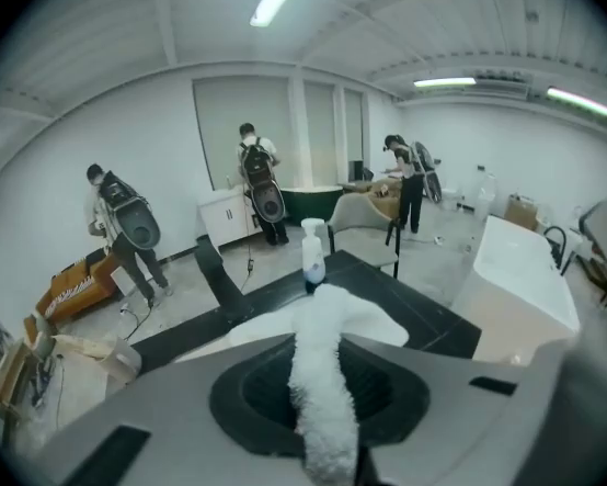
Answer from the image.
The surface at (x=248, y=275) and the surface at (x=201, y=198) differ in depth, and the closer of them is the surface at (x=248, y=275).
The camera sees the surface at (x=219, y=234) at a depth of 2.15 metres.
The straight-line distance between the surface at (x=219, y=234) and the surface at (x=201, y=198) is 0.75 metres.
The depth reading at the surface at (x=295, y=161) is 2.99 metres.
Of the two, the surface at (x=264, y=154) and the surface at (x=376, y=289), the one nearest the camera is the surface at (x=376, y=289).
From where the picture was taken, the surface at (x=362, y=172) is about 3.83 metres away.
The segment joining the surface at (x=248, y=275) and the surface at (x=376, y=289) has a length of 1.61 metres.
